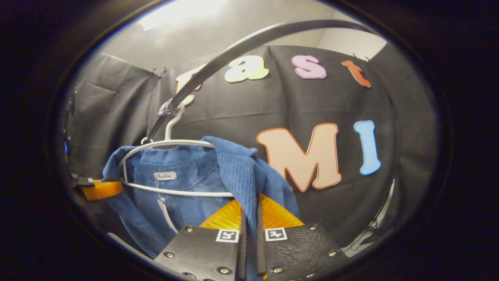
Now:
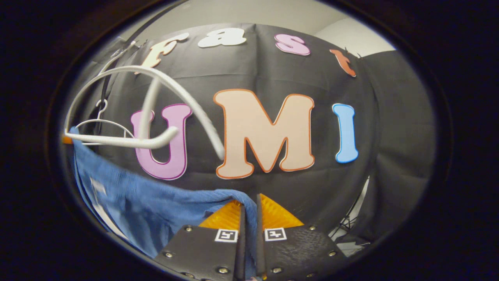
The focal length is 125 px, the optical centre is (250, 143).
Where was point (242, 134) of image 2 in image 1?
[282, 165]
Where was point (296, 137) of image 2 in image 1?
[325, 161]
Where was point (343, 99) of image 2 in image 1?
[362, 115]
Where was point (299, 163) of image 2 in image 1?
[328, 181]
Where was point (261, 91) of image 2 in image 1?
[293, 125]
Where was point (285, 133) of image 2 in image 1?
[316, 159]
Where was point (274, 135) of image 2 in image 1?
[307, 162]
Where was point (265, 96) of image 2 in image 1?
[296, 129]
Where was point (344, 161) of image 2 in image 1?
[368, 173]
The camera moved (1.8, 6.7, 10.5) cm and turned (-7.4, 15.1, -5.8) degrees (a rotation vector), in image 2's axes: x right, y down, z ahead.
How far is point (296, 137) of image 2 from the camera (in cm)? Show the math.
In image 1: (325, 161)
Lens distortion: too large to triangulate
Depth by eye ≈ 39.0 cm
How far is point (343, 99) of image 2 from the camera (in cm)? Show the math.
In image 1: (362, 115)
Lens distortion: too large to triangulate
Depth by eye ≈ 43.5 cm
